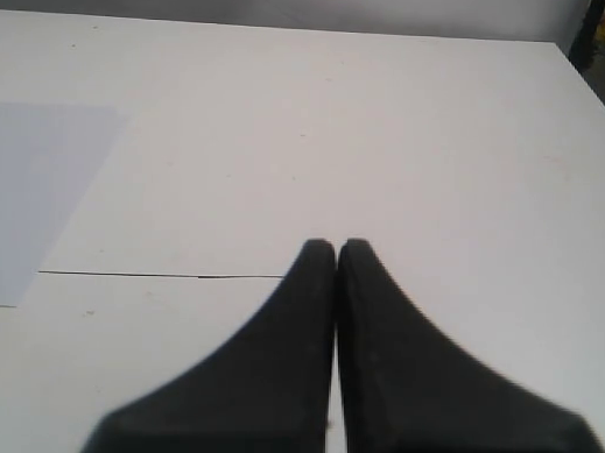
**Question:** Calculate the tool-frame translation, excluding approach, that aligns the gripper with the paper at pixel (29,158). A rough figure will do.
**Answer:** left by 22 cm / down by 9 cm

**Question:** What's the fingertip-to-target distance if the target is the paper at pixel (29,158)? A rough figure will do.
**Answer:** 39 cm

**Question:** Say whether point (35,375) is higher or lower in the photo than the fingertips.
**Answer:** lower

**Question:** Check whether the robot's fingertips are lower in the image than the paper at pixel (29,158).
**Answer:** yes

